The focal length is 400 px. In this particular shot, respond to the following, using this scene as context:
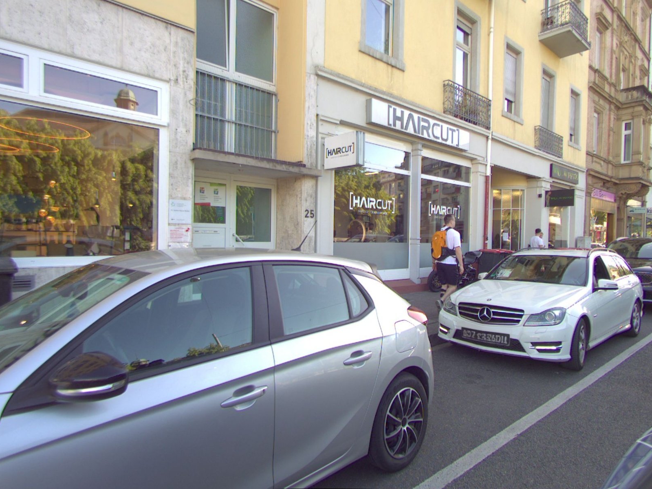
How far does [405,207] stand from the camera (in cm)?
1036

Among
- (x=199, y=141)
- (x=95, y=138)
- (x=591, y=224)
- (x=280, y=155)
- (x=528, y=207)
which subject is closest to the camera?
(x=199, y=141)

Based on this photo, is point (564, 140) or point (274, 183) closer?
point (274, 183)

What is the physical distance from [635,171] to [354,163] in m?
20.4

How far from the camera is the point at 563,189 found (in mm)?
14926

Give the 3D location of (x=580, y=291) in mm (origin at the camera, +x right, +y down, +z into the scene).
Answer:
(3213, 572, 5130)

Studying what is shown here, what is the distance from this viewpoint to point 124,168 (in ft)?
26.2

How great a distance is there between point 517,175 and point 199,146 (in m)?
12.6

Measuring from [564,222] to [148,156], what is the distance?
17479 mm

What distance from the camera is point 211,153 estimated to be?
6.20 metres

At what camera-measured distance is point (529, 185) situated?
15.5 m

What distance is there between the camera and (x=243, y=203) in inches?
370

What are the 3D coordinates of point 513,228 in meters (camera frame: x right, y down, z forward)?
(7.93, -0.64, 17.19)

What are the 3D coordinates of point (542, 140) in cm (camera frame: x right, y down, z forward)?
(781, -360, 1461)

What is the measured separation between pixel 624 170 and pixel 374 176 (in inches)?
574

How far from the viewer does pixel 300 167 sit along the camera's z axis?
24.2 feet

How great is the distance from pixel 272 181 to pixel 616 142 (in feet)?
68.7

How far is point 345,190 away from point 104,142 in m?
8.60

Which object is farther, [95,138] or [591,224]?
[591,224]

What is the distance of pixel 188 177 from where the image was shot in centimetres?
710

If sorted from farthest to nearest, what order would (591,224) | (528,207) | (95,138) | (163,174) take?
(591,224) → (528,207) → (95,138) → (163,174)

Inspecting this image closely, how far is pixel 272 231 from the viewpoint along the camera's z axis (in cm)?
818

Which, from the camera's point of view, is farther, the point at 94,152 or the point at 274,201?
the point at 94,152
